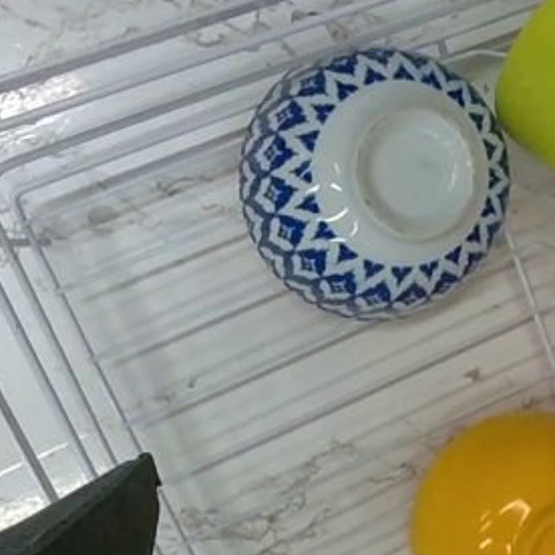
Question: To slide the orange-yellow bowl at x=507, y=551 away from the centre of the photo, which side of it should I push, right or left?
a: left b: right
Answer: a

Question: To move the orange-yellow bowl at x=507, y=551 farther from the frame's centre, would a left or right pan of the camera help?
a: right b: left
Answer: b

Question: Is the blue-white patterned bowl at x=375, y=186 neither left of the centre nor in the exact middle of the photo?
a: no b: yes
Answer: b

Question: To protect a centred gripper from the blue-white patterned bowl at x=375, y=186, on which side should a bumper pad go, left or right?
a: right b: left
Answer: a

